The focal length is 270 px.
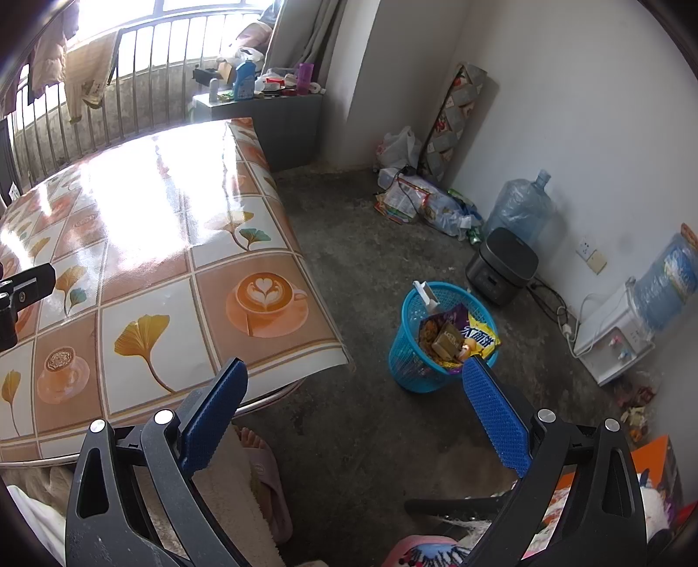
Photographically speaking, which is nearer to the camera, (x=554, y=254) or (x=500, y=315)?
(x=500, y=315)

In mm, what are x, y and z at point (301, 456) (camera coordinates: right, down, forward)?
(-130, 382, 501)

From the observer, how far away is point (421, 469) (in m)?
0.530

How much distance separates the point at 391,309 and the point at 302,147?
3.133 feet

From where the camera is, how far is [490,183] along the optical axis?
4.135ft

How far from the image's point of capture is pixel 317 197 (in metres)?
1.137

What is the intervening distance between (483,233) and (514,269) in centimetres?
41.2

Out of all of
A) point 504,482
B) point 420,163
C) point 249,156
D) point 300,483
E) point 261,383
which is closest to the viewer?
point 261,383

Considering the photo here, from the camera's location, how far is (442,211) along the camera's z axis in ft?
3.849

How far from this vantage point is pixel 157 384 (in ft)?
0.420

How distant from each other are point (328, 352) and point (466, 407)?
0.657 m

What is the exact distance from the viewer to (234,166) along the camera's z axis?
0.307m

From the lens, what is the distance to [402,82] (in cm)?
107.3

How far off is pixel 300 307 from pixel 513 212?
1.136 metres

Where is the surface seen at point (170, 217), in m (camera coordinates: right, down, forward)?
(-0.199, -0.073, 0.224)

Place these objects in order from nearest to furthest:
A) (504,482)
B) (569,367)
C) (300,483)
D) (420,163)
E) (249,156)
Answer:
1. (249,156)
2. (300,483)
3. (504,482)
4. (569,367)
5. (420,163)

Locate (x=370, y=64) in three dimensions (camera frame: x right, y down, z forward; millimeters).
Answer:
(52, -1033, 920)

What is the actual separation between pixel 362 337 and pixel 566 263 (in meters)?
1.123

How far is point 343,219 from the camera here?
1073 millimetres

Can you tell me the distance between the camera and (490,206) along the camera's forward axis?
131.5 cm

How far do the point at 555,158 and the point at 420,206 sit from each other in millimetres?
747

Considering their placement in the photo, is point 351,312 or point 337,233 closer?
point 351,312
